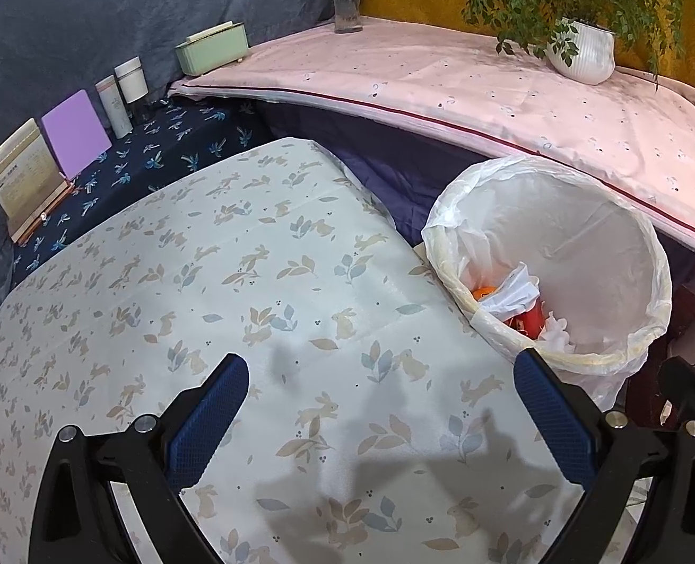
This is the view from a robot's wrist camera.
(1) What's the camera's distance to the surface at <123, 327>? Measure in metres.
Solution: Approx. 0.264 metres
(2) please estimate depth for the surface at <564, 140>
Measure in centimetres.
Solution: Approx. 30.1 centimetres
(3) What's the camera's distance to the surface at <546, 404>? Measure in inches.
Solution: Approx. 3.1 inches
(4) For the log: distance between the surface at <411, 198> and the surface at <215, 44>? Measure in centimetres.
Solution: Approx. 67.7 centimetres
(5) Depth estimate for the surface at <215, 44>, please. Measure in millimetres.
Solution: Approx. 648 millimetres
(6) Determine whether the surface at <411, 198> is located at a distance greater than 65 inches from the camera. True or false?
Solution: False
